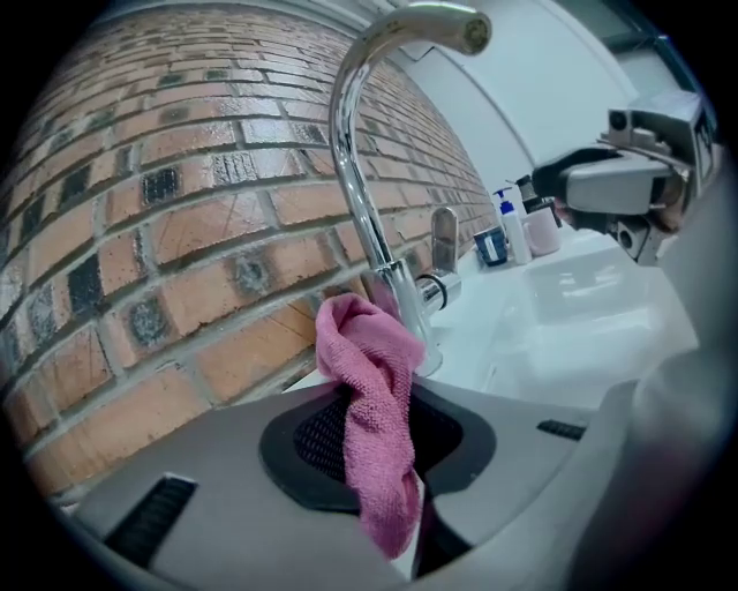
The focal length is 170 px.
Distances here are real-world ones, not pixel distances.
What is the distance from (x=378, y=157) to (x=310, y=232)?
0.774ft

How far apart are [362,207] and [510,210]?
0.371 metres

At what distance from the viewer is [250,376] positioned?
12.4 cm

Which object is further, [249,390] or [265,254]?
[265,254]

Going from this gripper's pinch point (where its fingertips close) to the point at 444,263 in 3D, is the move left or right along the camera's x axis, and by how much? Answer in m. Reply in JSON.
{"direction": "right", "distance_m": 0.072}

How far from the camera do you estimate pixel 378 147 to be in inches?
11.60

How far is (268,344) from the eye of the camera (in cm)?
13.9

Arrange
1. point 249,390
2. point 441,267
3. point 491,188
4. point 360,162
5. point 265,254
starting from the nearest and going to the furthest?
point 249,390 < point 265,254 < point 441,267 < point 360,162 < point 491,188

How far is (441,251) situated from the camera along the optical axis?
7.00 inches

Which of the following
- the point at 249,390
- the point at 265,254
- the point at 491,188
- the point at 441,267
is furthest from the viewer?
the point at 491,188

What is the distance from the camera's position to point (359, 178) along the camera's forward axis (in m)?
0.129

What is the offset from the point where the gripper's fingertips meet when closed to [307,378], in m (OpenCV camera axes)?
(-0.069, 0.029, 0.042)

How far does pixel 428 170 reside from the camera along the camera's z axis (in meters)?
0.418

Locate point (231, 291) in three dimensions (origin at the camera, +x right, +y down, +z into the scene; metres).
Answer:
(-0.121, -0.001, 0.126)

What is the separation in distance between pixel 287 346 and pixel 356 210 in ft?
0.448

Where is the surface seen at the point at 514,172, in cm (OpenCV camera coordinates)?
(97.2, -81.7, 83.1)

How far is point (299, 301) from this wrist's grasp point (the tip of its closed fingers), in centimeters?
10.6

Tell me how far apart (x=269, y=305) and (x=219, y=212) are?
102 mm

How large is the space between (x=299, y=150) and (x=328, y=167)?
0.152 feet

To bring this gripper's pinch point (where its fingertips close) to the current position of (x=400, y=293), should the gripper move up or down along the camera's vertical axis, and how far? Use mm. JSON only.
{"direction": "up", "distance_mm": 53}

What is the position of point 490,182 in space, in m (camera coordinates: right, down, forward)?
(0.850, -0.785, 0.971)

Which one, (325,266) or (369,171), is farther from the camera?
(369,171)

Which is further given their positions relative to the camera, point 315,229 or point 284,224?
point 315,229

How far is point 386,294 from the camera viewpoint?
14.0 cm

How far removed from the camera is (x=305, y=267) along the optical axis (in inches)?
6.81

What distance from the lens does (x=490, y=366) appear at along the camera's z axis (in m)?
0.138

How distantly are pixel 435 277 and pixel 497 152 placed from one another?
1.416 metres
